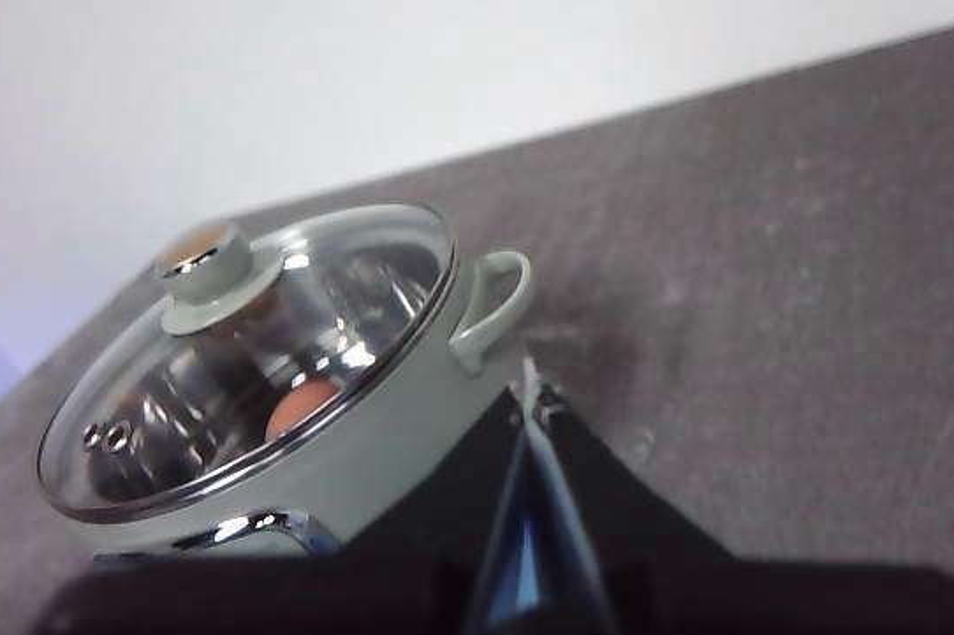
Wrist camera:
* **max dimension of the lid at 134,421:** 23 cm
* **estimated depth of the lid at 134,421:** 45 cm
